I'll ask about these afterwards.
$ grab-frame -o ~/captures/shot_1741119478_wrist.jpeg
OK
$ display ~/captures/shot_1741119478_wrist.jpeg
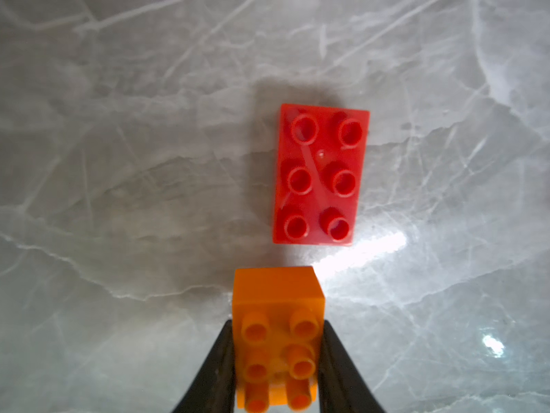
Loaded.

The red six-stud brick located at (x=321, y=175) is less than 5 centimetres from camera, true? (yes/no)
No.
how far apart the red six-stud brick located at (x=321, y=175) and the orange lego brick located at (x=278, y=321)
5.0 centimetres.
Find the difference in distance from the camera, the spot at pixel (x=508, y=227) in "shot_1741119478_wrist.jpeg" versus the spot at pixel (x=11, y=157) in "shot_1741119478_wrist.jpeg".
2.7 centimetres.
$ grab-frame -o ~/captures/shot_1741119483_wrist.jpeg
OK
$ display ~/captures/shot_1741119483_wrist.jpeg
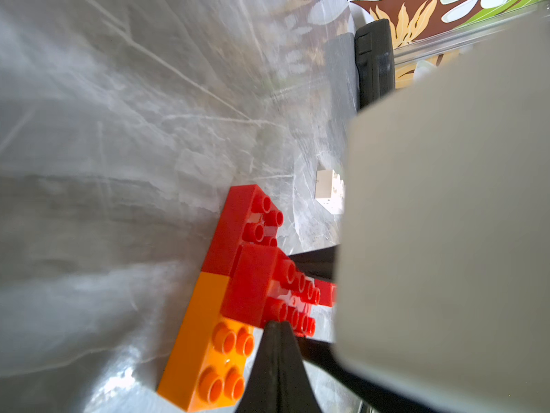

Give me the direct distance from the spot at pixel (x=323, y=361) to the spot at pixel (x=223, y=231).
7.2 centimetres.
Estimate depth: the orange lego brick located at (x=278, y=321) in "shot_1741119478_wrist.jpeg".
8.0 centimetres.
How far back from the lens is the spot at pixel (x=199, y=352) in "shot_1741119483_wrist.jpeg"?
9.6 centimetres.
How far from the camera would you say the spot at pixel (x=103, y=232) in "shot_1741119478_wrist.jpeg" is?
10.2 centimetres.
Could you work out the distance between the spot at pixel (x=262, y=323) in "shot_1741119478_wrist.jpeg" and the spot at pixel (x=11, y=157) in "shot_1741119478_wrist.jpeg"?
11.6 centimetres.
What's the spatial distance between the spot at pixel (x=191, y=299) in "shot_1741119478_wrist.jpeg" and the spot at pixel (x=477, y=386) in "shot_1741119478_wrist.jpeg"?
17.9 centimetres.
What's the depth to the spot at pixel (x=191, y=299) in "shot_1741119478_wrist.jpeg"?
11.3 centimetres.
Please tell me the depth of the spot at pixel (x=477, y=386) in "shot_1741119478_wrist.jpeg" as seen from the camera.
14.4 centimetres.
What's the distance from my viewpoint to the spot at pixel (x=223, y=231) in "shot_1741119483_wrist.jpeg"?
12.2 centimetres.
